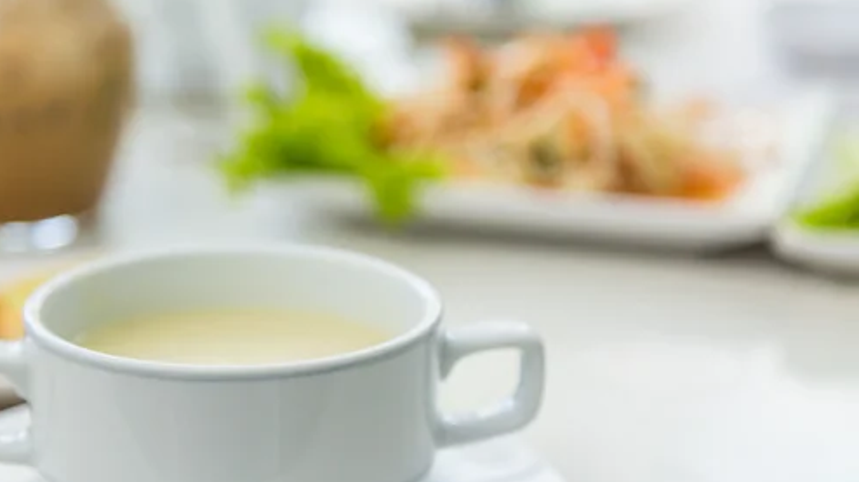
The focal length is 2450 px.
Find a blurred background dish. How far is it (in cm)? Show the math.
Pixel: (531, 145)
Endpoints: (249, 129), (812, 160)
Size in pixels = √((812 − 249)² + (160 − 129)²) = 564 px
Actual size ≈ 23.1 cm
Depth = focal length × actual size / size in pixels = 2450 × 23.1 / 564 = 100.3 cm
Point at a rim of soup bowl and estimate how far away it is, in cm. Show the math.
Pixel: (232, 371)
Endpoints: (26, 322), (440, 312)
Size in pixels = √((440 − 26)² + (322 − 312)²) = 414 px
Actual size ≈ 10.5 cm
Depth = focal length × actual size / size in pixels = 2450 × 10.5 / 414 = 62.1 cm
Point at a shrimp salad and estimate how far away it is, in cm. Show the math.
Pixel: (562, 120)
Endpoints: (392, 103), (739, 159)
Size in pixels = √((739 − 392)² + (159 − 103)²) = 351 px
Actual size ≈ 14.6 cm
Depth = focal length × actual size / size in pixels = 2450 × 14.6 / 351 = 101.9 cm
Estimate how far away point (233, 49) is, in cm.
119.8
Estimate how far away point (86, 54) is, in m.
0.933
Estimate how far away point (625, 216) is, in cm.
93.8
